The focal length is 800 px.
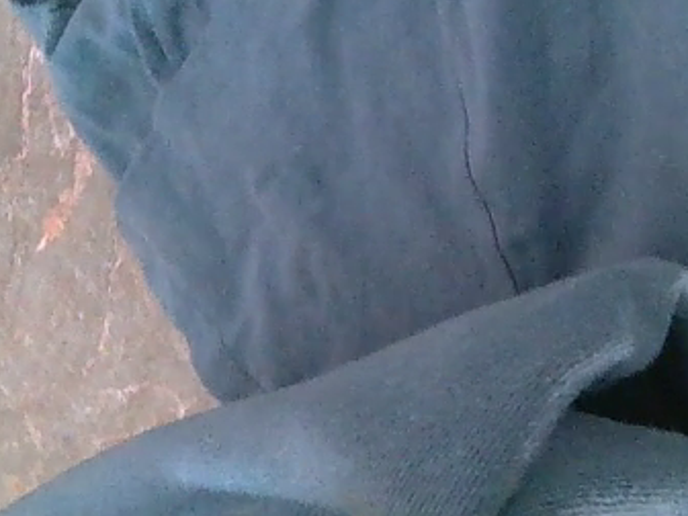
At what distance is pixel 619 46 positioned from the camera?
0.592ft

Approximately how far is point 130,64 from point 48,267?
0.464 feet

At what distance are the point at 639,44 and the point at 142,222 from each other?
0.697ft

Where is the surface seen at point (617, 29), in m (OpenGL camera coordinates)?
(0.063, 0.053, -0.180)

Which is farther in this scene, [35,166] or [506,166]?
[35,166]

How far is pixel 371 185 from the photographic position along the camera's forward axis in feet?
0.813

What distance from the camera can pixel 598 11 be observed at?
0.181 meters

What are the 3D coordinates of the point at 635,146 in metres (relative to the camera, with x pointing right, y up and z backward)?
(0.069, 0.026, -0.184)

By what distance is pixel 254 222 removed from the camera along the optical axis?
0.288m

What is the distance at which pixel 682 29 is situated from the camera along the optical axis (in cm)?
17.0

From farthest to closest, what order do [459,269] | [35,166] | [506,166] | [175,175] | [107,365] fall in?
[107,365] > [35,166] > [175,175] > [459,269] > [506,166]

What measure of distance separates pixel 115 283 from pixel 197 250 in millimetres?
65

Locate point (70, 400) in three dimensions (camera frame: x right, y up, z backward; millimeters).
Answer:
(-142, -74, -435)

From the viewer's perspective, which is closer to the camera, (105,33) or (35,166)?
(105,33)

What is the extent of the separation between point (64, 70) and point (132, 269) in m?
0.090

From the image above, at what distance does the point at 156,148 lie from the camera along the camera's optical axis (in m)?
0.302

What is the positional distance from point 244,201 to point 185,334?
7.8cm

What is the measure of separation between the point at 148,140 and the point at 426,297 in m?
0.123

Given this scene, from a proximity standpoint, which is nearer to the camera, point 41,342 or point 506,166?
point 506,166

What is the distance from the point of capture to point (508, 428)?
0.082 metres

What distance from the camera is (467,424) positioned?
0.083 meters

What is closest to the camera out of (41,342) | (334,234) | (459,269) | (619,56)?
(619,56)

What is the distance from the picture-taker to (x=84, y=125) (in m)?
0.309
